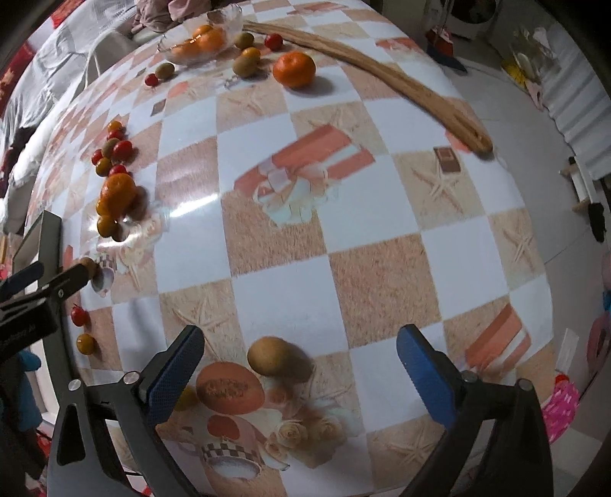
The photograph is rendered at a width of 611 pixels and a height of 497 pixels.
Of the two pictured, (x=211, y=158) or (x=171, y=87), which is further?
(x=171, y=87)

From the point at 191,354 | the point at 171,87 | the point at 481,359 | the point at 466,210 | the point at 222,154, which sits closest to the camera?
the point at 191,354

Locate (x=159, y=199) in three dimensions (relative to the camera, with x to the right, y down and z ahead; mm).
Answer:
(-122, -53, 173)

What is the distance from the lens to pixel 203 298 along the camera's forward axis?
0.506ft

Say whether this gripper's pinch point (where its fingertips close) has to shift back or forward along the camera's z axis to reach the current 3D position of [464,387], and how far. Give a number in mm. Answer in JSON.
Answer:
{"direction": "back", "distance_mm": 72}

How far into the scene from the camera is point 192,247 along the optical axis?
0.161 metres

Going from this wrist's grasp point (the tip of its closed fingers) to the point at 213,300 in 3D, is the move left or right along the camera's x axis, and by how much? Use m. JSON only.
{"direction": "left", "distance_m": 0.061}

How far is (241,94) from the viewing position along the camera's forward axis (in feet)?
0.603

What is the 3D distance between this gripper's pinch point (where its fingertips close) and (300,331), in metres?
0.017

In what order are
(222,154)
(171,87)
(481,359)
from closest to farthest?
(481,359), (222,154), (171,87)

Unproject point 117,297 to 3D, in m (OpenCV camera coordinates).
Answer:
(-0.166, 0.033, 0.164)

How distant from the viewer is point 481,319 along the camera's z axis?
127 millimetres

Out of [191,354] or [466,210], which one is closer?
[191,354]

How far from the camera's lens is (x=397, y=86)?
15.7cm

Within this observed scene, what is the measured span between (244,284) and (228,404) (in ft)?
0.292

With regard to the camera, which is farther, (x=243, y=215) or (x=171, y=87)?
(x=171, y=87)

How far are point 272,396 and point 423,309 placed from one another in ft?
0.377

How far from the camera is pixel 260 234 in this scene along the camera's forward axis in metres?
0.157

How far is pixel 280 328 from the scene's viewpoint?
0.477ft

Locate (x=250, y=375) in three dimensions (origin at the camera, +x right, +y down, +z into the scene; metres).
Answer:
(-0.033, 0.077, 0.142)

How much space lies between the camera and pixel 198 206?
0.166 metres

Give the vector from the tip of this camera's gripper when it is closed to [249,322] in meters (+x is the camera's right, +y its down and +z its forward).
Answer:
(-0.034, 0.004, 0.019)

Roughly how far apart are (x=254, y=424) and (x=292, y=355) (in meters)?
0.061

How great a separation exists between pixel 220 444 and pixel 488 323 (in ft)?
0.715

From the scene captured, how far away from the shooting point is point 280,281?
0.150 meters

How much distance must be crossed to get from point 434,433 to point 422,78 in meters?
0.320
